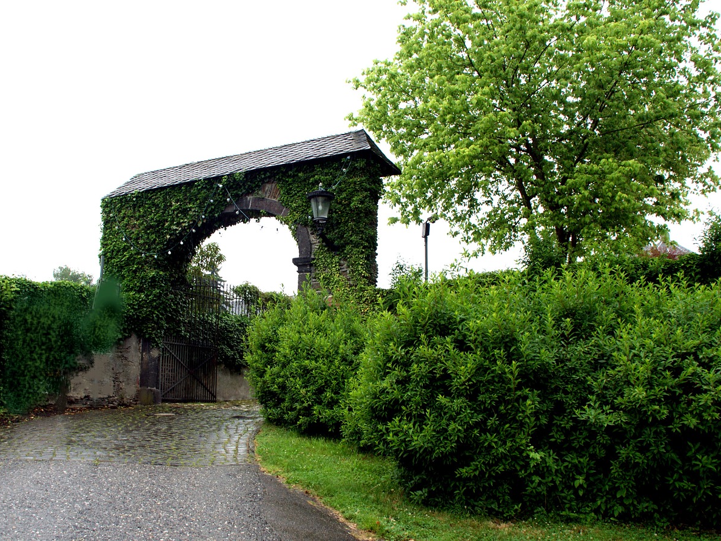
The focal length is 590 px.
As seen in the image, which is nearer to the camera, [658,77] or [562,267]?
[562,267]

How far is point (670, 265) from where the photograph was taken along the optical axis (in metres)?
8.53

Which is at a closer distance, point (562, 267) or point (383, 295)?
point (562, 267)

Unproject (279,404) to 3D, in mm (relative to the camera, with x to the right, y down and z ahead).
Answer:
(-1284, 2128, 9366)

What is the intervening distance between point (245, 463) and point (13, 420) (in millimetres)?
5407

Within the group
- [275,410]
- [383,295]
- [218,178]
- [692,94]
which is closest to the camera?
[275,410]

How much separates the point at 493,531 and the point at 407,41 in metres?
17.0

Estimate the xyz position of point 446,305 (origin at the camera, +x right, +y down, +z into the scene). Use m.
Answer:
(0.78, 0.32, 5.38)

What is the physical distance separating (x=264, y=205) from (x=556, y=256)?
6.99 meters

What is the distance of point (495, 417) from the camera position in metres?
4.80

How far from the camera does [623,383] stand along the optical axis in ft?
15.3

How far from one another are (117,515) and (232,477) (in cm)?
154

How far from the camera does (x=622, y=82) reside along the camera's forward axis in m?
15.4

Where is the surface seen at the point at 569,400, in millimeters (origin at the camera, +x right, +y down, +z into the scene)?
(1700, 1057, 4817)

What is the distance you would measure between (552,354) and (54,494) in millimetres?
4499

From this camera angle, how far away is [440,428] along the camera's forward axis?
4.90 m

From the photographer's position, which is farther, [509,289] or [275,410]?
[275,410]

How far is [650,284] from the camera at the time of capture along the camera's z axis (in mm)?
5668

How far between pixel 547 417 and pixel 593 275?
1.51 m

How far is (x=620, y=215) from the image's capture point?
1530cm

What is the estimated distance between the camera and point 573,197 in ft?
50.6

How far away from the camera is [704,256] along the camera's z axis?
7.97 metres

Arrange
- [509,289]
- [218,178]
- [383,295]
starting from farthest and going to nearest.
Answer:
[218,178]
[383,295]
[509,289]
